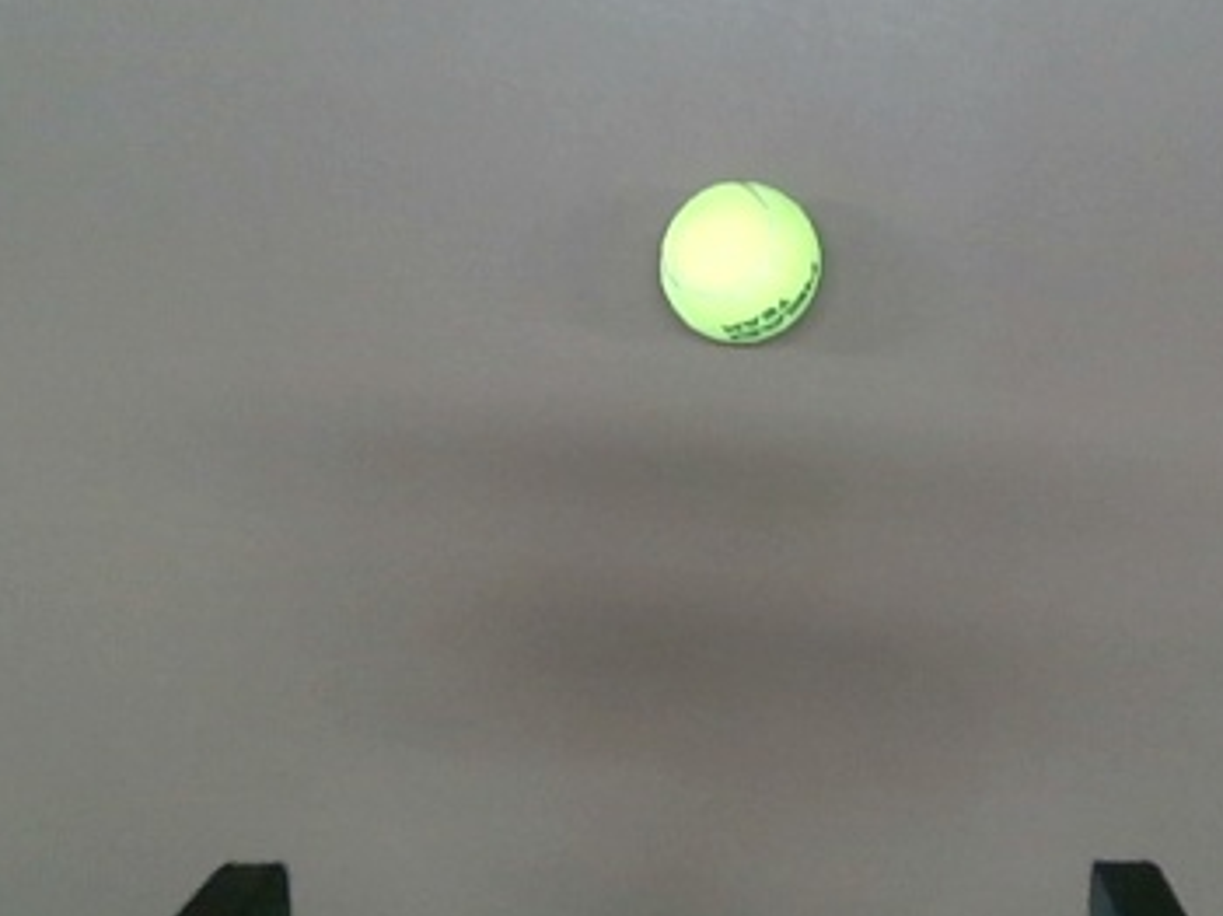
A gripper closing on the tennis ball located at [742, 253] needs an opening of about 64 mm.
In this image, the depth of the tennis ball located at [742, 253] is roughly 539 mm.
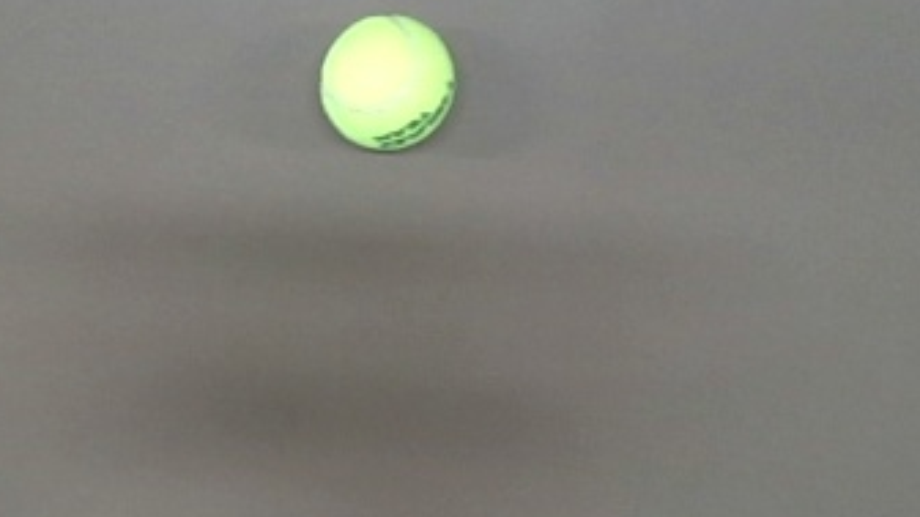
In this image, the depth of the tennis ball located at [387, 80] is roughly 504 mm.
